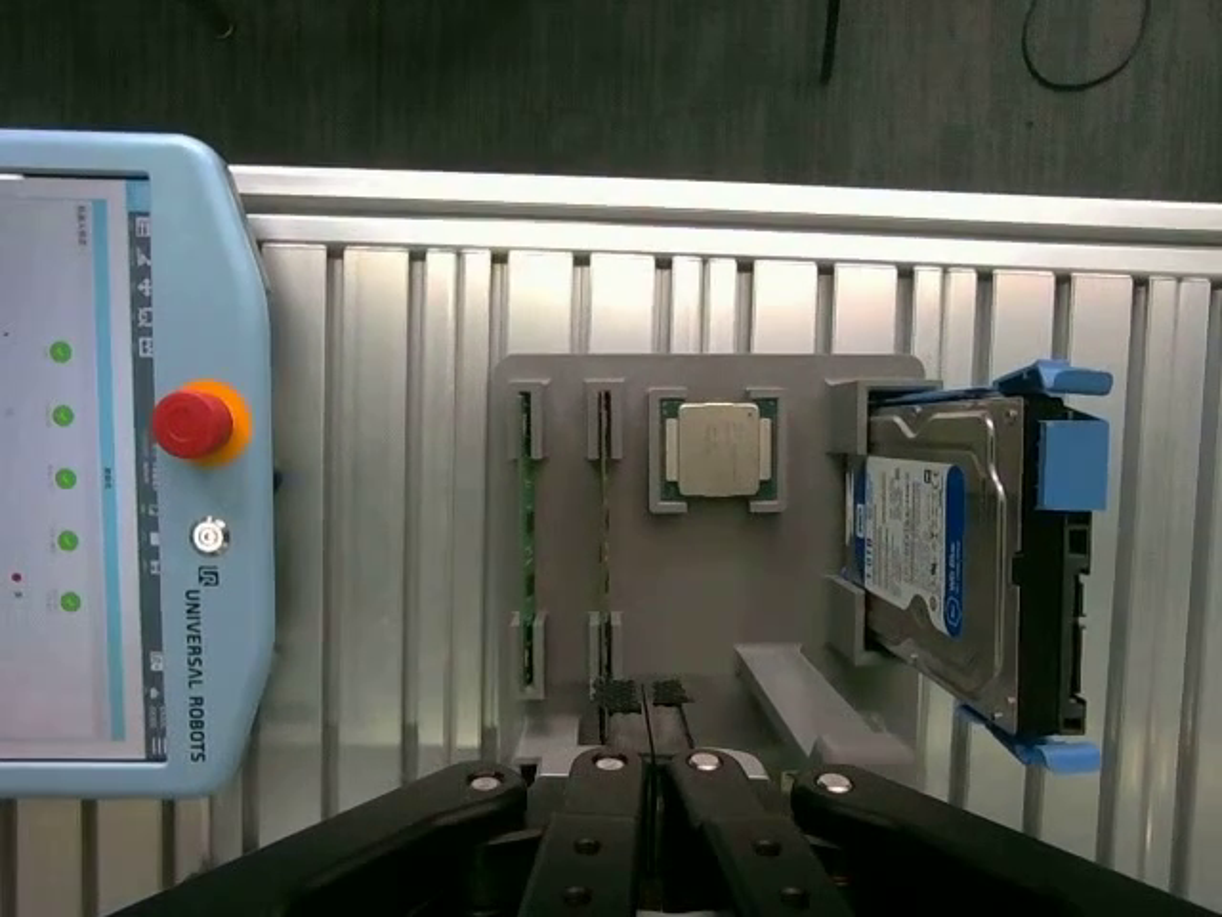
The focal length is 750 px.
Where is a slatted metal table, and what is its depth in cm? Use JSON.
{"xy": [400, 497], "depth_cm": 36.9}
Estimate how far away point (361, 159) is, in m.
1.191
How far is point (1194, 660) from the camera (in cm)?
38.5
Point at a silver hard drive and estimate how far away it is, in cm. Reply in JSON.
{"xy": [944, 554], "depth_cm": 26.2}
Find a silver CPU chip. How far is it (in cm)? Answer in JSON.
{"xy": [718, 453], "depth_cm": 35.0}
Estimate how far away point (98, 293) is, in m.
0.324
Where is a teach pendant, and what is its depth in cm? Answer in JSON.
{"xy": [136, 457], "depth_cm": 33.0}
